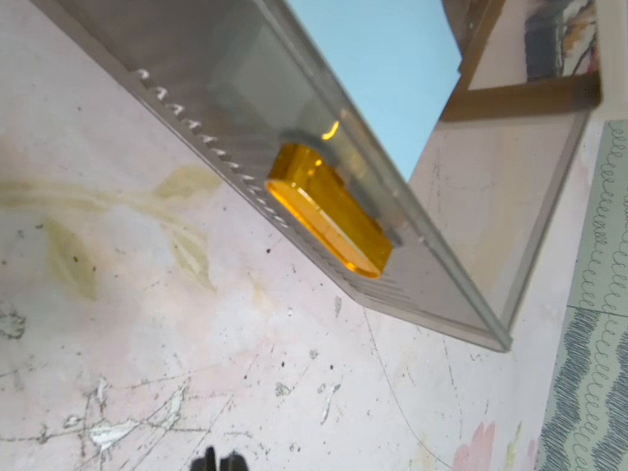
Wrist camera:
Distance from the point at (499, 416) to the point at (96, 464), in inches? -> 17.0 inches
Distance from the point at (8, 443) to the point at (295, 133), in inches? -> 4.3 inches
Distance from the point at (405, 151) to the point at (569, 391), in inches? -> 26.1 inches
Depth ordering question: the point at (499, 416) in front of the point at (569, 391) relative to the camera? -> yep
